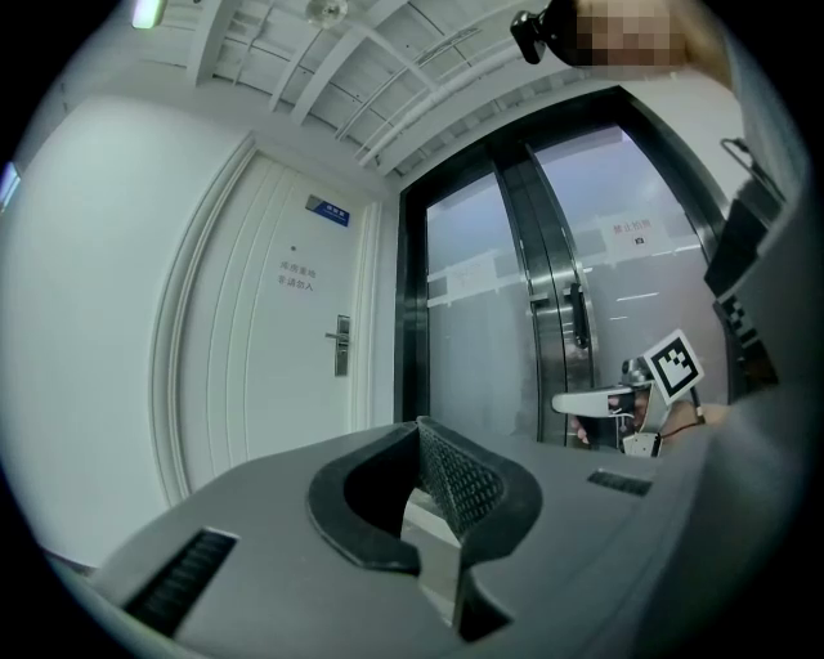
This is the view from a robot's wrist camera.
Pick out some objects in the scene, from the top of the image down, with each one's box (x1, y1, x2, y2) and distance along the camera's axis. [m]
1. white door: [179, 154, 364, 490], 0.824 m
2. white paper sign: [447, 252, 497, 300], 1.109 m

